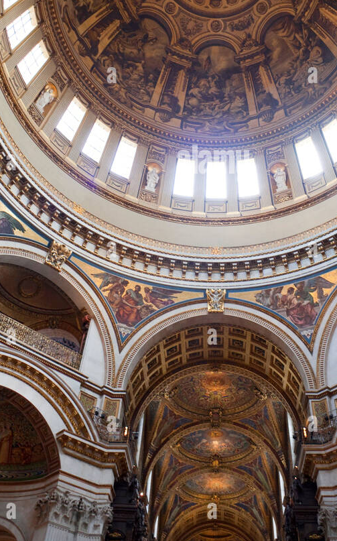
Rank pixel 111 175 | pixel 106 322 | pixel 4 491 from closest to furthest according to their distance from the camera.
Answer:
pixel 4 491
pixel 106 322
pixel 111 175

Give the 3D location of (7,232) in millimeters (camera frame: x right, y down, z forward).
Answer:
(-5218, -1270, 18649)

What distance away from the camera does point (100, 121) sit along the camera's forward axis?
999 inches

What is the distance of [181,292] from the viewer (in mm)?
21574

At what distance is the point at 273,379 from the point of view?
2254 centimetres

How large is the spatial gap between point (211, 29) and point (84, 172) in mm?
11626

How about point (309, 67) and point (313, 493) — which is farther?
point (309, 67)

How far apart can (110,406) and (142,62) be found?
17173 mm

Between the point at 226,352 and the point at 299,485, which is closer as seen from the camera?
the point at 299,485

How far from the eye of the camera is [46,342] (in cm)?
1871

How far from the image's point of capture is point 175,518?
3742 cm

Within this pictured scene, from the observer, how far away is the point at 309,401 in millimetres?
18390

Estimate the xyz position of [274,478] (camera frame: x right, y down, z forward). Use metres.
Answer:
(5.74, 11.05, 31.33)

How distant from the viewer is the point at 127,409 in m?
20.0

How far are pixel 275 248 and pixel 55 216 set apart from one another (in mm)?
8560

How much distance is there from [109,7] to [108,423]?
19120 mm

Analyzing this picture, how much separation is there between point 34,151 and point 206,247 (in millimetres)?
7841

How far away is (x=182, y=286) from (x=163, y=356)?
9.21ft

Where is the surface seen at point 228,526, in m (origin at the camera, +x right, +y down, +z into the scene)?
(4.20, 17.16, 40.32)

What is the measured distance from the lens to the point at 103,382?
62.0 ft

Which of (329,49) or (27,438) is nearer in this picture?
(27,438)

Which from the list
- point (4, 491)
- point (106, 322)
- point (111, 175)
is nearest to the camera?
point (4, 491)

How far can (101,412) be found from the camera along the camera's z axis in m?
18.1
